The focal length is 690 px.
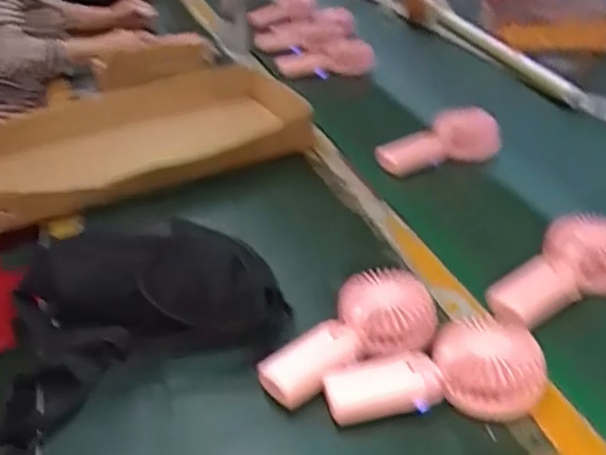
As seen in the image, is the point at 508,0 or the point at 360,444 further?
the point at 508,0

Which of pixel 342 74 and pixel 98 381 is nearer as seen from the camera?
pixel 98 381

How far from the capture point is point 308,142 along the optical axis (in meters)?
0.938

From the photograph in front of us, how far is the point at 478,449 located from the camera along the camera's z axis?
1.817 ft

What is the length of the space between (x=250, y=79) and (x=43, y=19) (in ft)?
1.717

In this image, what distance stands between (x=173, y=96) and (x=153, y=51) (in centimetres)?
25.1

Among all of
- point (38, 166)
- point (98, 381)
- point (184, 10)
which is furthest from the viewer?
point (184, 10)

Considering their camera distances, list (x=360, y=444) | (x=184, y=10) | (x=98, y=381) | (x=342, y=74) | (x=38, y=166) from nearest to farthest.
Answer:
1. (x=360, y=444)
2. (x=98, y=381)
3. (x=38, y=166)
4. (x=342, y=74)
5. (x=184, y=10)

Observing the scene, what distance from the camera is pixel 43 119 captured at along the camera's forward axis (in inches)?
41.69

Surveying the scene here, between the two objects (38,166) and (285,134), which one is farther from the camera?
(38,166)

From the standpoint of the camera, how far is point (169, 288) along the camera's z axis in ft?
2.147

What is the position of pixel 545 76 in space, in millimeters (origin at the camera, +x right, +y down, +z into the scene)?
(382, -237, 1125)

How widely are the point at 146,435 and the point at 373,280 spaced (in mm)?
255

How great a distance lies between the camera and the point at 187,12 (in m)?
1.471

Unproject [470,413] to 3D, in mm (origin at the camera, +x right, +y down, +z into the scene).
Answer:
(138, 154, 583)

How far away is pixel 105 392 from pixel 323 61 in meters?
0.831

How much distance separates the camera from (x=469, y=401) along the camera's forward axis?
58.0cm

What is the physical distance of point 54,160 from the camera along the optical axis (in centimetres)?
114.7

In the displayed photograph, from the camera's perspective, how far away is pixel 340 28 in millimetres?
1393

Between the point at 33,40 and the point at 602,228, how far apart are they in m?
1.005

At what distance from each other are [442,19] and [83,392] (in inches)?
35.69

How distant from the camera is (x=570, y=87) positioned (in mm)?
1120

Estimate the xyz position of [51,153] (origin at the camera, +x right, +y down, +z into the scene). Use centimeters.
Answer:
(-42.0, -12.3, 113.4)
